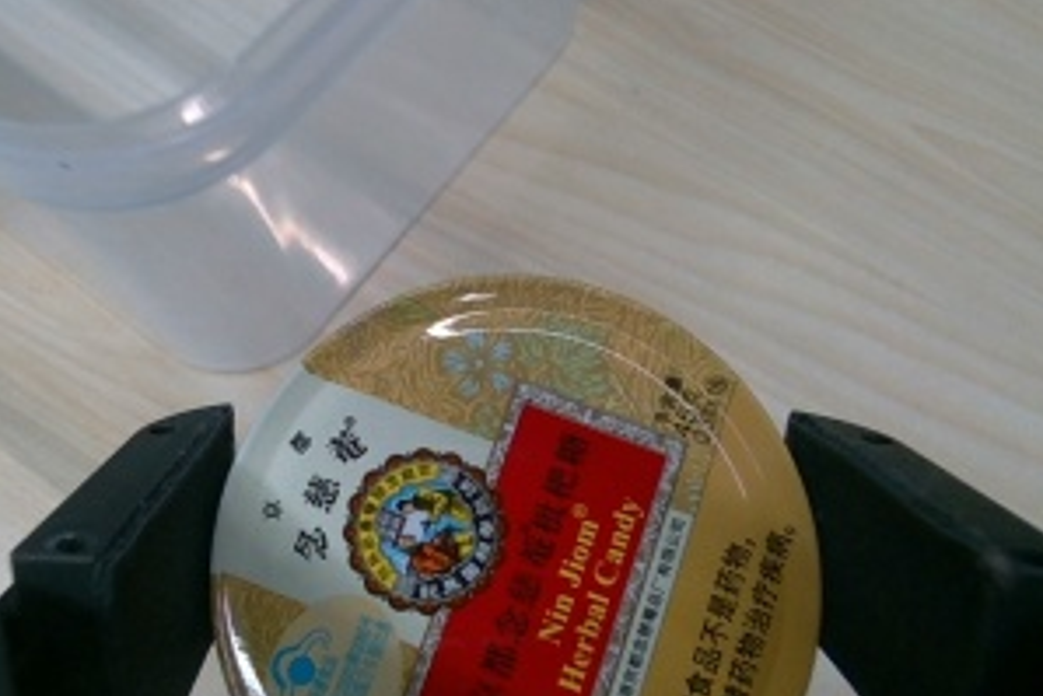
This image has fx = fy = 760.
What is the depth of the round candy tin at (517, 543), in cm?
7.4
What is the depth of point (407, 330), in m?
0.077
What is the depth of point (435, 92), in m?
0.238
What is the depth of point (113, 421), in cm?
20.2
